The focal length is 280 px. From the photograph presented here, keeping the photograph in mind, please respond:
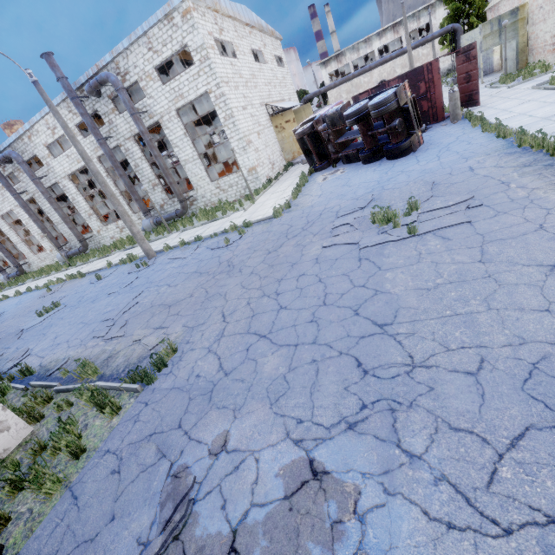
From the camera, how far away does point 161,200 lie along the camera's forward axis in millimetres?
23391

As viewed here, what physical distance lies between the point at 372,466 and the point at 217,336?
3965mm

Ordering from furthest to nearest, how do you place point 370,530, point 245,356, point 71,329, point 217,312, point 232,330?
point 71,329 > point 217,312 > point 232,330 > point 245,356 > point 370,530

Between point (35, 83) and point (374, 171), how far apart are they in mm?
14745

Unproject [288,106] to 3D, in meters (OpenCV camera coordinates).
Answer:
(0.93, -14.62, 23.69)

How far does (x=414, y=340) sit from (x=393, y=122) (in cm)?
1178

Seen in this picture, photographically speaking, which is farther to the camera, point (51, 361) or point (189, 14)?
point (189, 14)

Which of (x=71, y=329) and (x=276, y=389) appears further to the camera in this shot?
(x=71, y=329)

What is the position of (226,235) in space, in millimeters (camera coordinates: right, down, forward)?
(-2401, -1990, 13133)

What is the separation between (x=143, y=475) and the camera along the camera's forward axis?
372 cm

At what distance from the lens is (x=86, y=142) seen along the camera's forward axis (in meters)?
22.4

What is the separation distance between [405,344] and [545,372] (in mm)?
1431

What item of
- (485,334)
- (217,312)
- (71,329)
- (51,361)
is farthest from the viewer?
(71,329)

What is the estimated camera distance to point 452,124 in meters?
14.5

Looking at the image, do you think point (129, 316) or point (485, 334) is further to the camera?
point (129, 316)

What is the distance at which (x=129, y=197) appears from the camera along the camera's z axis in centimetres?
4678

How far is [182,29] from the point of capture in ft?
53.4

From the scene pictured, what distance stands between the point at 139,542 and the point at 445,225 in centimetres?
736

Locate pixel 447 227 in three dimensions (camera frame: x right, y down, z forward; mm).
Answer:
(3763, -1107, 6160)

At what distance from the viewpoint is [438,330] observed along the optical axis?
12.9 feet

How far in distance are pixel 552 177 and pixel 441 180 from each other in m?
2.69

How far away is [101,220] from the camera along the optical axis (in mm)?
27047

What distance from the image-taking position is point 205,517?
3.04 metres
